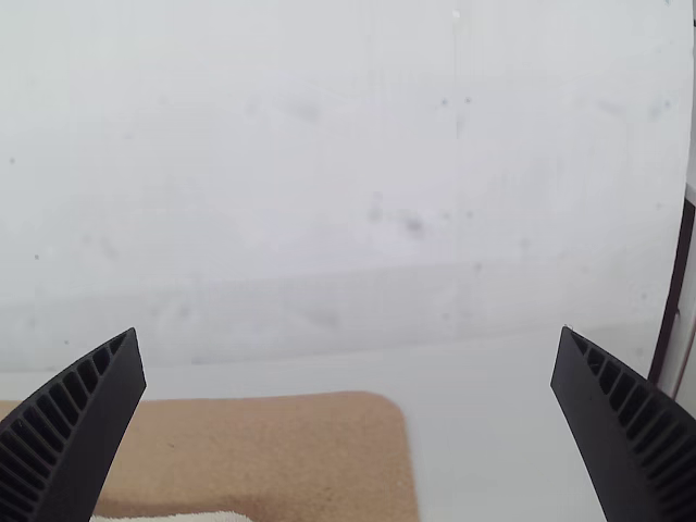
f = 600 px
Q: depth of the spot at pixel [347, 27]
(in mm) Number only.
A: 656
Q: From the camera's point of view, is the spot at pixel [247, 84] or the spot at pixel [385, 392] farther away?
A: spot at pixel [247, 84]
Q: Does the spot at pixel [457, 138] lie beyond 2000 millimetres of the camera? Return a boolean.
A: False
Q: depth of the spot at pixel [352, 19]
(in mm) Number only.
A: 650
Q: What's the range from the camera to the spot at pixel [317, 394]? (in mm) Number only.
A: 480
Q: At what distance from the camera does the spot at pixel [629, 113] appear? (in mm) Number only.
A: 710
